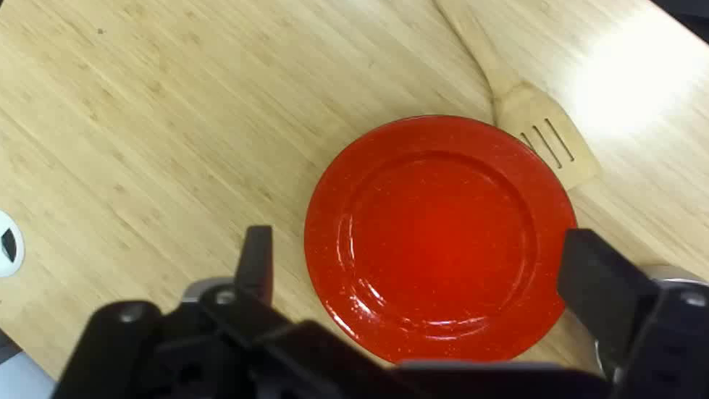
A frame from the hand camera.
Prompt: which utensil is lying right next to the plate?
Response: a slotted spatula

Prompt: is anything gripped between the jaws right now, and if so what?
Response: nothing, jaws are open

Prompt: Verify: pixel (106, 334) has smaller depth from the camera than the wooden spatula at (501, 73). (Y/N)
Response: Y.

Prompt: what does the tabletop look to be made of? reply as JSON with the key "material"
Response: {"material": "wood"}

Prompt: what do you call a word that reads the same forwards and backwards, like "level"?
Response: It's called a palindrome.

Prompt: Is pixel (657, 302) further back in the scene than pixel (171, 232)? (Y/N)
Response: N.

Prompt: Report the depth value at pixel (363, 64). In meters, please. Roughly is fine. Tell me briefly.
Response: 0.52m, roughly.

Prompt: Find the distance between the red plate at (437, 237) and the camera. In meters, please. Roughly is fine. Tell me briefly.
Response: About 0.54m.

